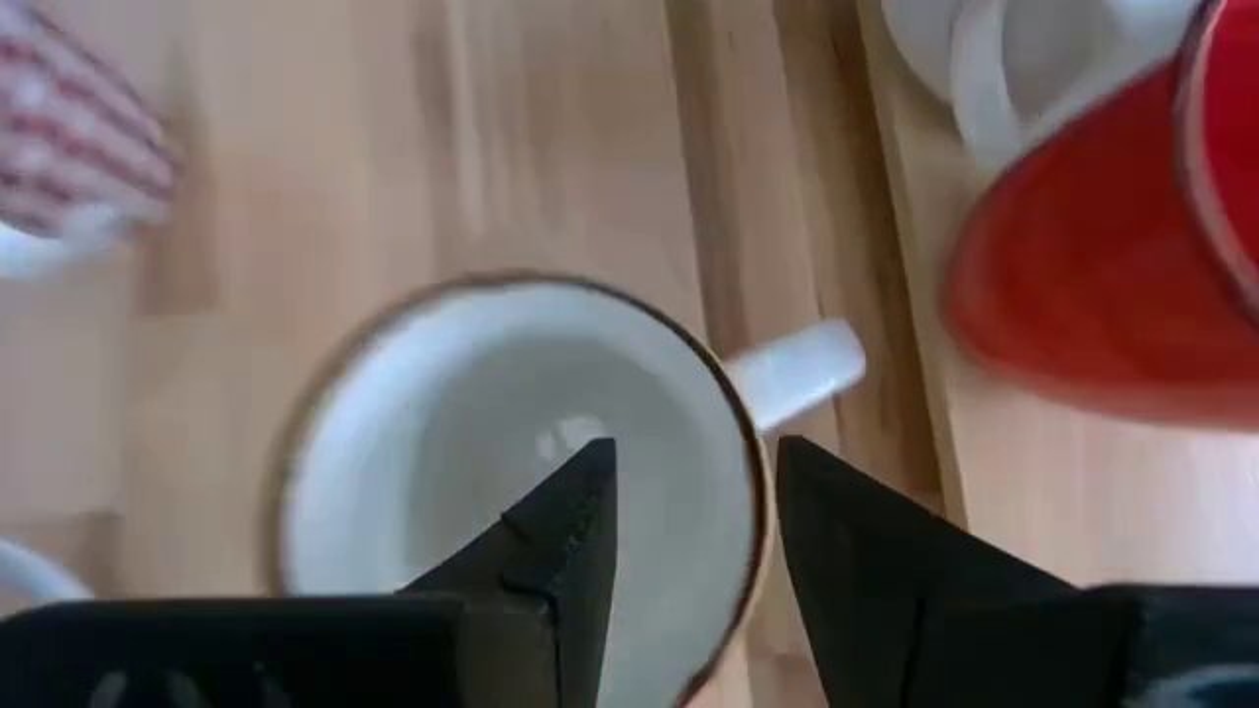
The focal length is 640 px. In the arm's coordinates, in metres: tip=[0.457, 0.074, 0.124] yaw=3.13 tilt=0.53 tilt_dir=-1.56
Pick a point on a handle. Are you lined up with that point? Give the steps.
Handle: pixel (789, 374)
Going straight down, the gripper lands at: (695, 464)
Offset right in the picture ≈ 0.021 m
Offset up in the picture ≈ 0.019 m
Picture right, in the arm's axes = (cos(yaw), sin(yaw)) = (cos(3.13), sin(3.13)) = (-1.000, 0.012)
Picture up, in the arm's axes = (-sin(yaw), cos(yaw)) = (-0.012, -1.000)
Move = offset right × picture right + offset up × picture up = 0.021 × (-1.000, 0.012) + 0.019 × (-0.012, -1.000) = (-0.021, -0.019) m
Goal = tip + move = (0.457, 0.074) + (-0.021, -0.019) = (0.436, 0.055) m
Length of the move = √((-0.021)² + (-0.019)²) = 0.028 m
Lined up (within 0.02 m)? 0.028 ≥ 0.02, so no
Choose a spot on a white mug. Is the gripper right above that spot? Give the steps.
White mug: pixel (518, 364)
Going straight down, the gripper lands at: (695, 464)
Offset right in the picture ≈ -0.035 m
Offset up in the picture ≈ 0.020 m
Picture right, in the arm's axes = (cos(yaw), sin(yaw)) = (cos(3.13), sin(3.13)) = (-1.000, 0.012)
Picture up, in the arm's axes = (-sin(yaw), cos(yaw)) = (-0.012, -1.000)
Move = offset right × picture right + offset up × picture up = -0.035 × (-1.000, 0.012) + 0.020 × (-0.012, -1.000) = (0.035, -0.020) m
Goal = tip + move = (0.457, 0.074) + (0.035, -0.020) = (0.492, 0.054) m
Length of the move = √(0.035² + (-0.020)²) = 0.040 m
Lined up (within 0.02 m)? 0.040 ≥ 0.02, so no
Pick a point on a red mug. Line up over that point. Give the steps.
Red mug: pixel (1104, 284)
Going straight down, the gripper lands at: (695, 464)
Offset right in the picture ≈ 0.075 m
Offset up in the picture ≈ 0.033 m
Picture right, in the arm's axes = (cos(yaw), sin(yaw)) = (cos(3.13), sin(3.13)) = (-1.000, 0.012)
Picture up, in the arm's axes = (-sin(yaw), cos(yaw)) = (-0.012, -1.000)
Move = offset right × picture right + offset up × picture up = 0.075 × (-1.000, 0.012) + 0.033 × (-0.012, -1.000) = (-0.075, -0.032) m
Goal = tip + move = (0.457, 0.074) + (-0.075, -0.032) = (0.382, 0.042) m
Length of the move = √((-0.075)² + (-0.032)²) = 0.082 m
Lined up before moving (within 0.02 m)? 0.082 ≥ 0.02, so no
